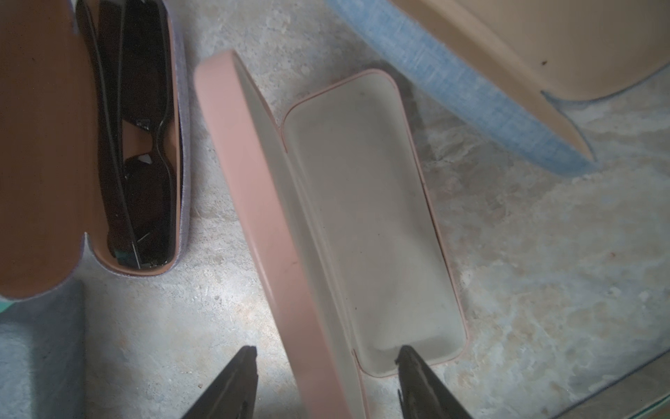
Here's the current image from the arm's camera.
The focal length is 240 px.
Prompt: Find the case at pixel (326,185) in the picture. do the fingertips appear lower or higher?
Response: lower

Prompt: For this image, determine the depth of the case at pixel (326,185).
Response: 6.3 in

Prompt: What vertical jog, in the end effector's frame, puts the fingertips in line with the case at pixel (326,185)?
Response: 1.4 in up

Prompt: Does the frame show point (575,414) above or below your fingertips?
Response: below

